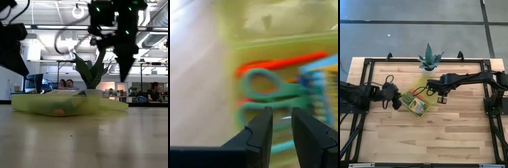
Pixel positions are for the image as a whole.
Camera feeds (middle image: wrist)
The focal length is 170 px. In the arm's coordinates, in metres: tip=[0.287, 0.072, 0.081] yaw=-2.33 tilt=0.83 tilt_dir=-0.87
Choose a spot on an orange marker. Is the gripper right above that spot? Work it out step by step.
Orange marker: at (284, 62)
Spot straight below the gripper: (268, 140)
Offset right in the picture ≈ 0.020 m
Offset up in the picture ≈ 0.105 m
Picture right, in the arm's axes = (cos(yaw), sin(yaw)) = (cos(-2.33), sin(-2.33)) = (-0.688, -0.725)
Picture up, in the arm's axes = (-sin(yaw), cos(yaw)) = (0.725, -0.688)
Move = offset right × picture right + offset up × picture up = 0.020 × (-0.688, -0.725) + 0.105 × (0.725, -0.688) = (0.062, -0.087) m
New position = tip + move = (0.287, 0.072) + (0.062, -0.087) = (0.349, -0.015) m
Length of the move = √(0.062² + (-0.087)²) = 0.107 m
Lined up (within 0.02 m)? 0.107 ≥ 0.02, so no
